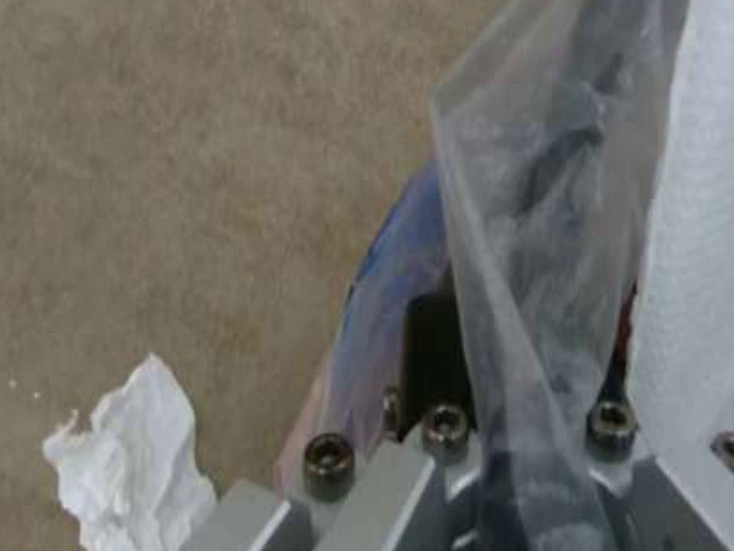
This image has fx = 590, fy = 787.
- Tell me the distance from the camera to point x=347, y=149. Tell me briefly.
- Depth: 21.7in.
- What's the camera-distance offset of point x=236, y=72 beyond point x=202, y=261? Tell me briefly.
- Around 3.1in deeper.
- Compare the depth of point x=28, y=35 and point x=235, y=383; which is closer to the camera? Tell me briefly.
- Point x=235, y=383, I think.
